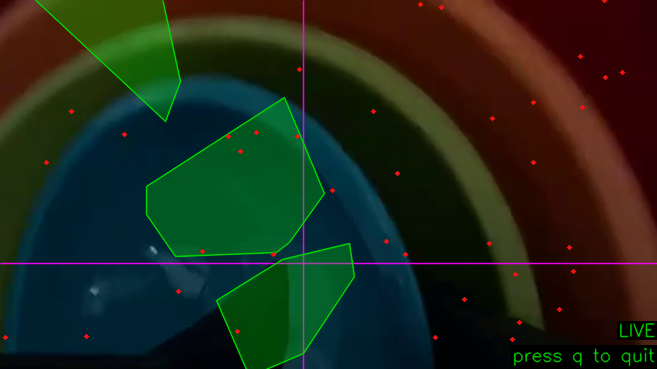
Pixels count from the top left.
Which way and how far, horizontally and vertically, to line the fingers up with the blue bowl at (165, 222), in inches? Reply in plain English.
To center the blue bowl at (165, 222) on the tool axis, the gripper moves 2.5 in left and 0.1 in up.
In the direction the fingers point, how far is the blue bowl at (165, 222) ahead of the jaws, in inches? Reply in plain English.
Along the gripper's pointing direction, the blue bowl at (165, 222) lies ahead of the fingertips by 1.3 in.
